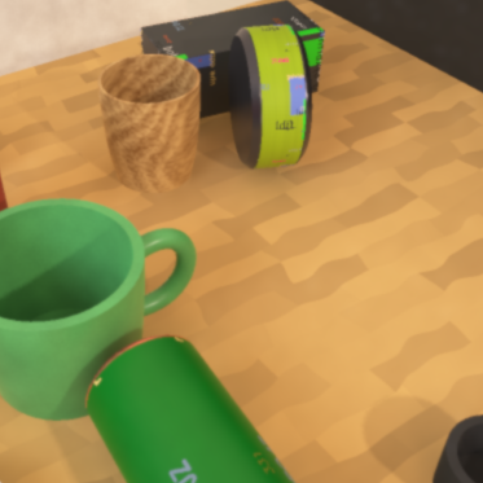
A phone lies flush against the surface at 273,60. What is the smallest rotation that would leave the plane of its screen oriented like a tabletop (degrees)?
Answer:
30°
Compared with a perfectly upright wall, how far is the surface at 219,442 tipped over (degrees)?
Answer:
82°
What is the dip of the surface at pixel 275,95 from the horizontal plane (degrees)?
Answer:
57°
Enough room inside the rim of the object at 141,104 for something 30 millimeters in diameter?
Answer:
Yes
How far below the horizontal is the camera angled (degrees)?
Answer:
41°
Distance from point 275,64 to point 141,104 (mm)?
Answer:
78 millimeters
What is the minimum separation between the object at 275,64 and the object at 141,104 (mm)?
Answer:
25 millimeters
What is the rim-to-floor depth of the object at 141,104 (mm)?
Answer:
63 millimeters
